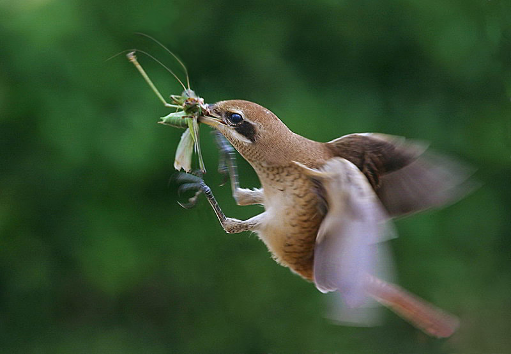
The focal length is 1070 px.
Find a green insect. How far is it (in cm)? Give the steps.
Location: (181, 116)
Edge pixels: (145, 34), (202, 171)
Size in pixels = sqrt((202 - 145)**2 + (171 - 34)**2) = 148 px
Physical size ~ 7.7 cm
Depth = focal length * physical size / size in pixels = 1070 * 7.7 / 148 = 55.7 cm
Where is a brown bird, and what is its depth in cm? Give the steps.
Location: (331, 202)
Edge pixels: (201, 120), (457, 320)
Size in pixels = sqrt((457 - 201)**2 + (320 - 120)**2) = 325 px
Physical size ~ 16.8 cm
Depth = focal length * physical size / size in pixels = 1070 * 16.8 / 325 = 55.3 cm
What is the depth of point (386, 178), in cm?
57.7
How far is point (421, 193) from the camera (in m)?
0.573
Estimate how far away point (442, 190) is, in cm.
57.1
